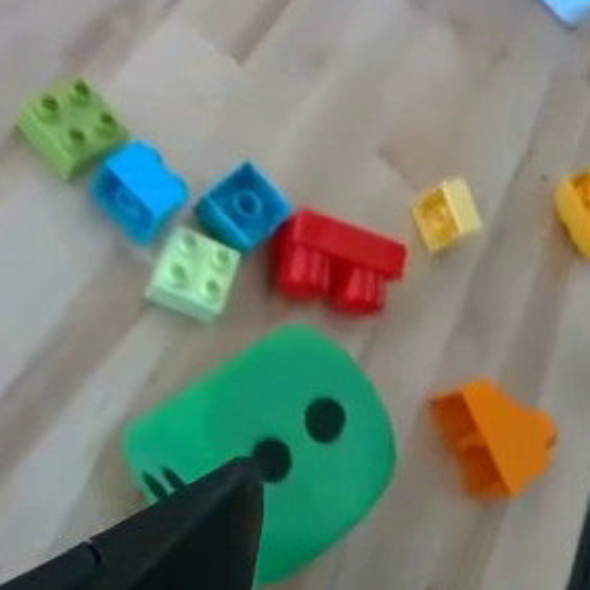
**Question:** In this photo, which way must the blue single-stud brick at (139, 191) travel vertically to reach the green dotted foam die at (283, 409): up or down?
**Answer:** Down.

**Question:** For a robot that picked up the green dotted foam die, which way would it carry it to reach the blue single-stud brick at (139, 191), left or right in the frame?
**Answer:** Left.

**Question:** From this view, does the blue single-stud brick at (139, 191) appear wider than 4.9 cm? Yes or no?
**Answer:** No.

